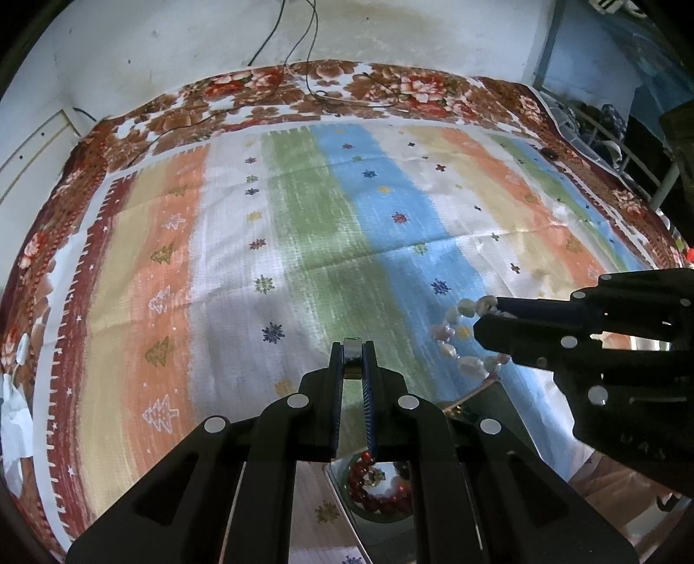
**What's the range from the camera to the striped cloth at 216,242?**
310mm or so.

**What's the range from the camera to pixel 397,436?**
69mm or so.

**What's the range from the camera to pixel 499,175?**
477mm or so.

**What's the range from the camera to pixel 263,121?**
533mm or so.

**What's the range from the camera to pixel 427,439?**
62mm or so.

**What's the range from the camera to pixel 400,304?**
285mm or so.

